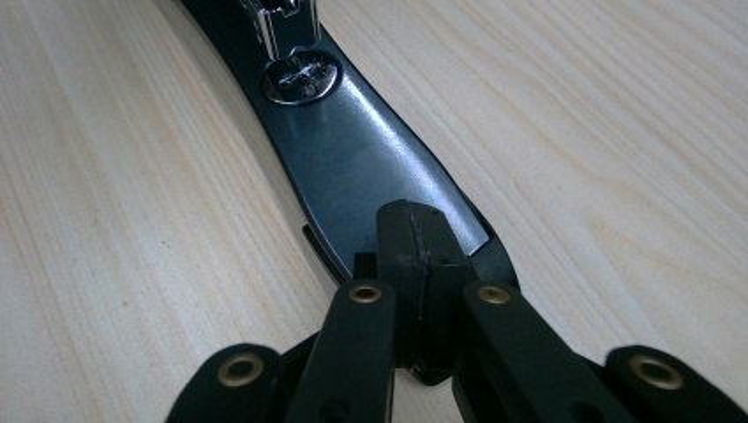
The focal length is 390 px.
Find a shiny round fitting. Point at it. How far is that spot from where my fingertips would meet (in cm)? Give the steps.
Where the fingertips would meet: at (403, 233), depth ≈ 11.2 cm
Shiny round fitting: at (300, 78), depth ≈ 13.4 cm
Forward = object depth - fingertip depth = 13.4 - 11.2 = 2.2 cm
Right of the fingertips ≈ -3.4 cm
Down from the fingertips ≈ -5.3 cm
Total distance = sqrt(forward^2 + right^2 + down^2) = sqrt(2.2^2 + (-3.4)^2 + (-5.3)^2) = 6.7 cm
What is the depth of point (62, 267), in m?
0.12
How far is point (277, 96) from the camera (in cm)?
13.2
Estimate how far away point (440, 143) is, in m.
0.15
